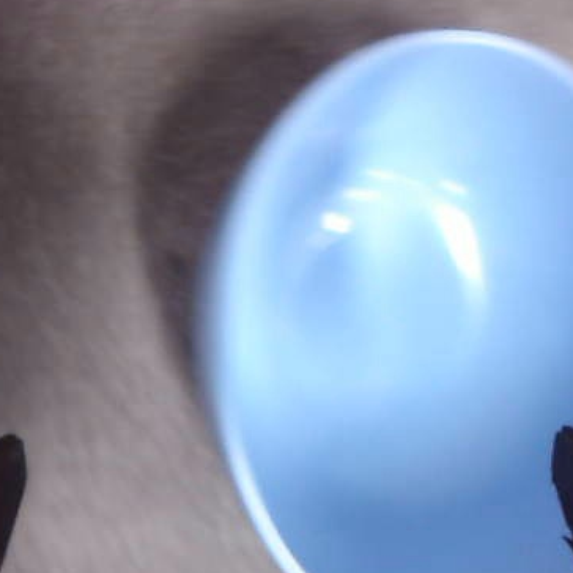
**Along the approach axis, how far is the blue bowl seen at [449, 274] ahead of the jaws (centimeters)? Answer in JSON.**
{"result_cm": 9.9}

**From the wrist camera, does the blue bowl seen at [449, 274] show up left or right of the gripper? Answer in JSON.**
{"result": "right"}

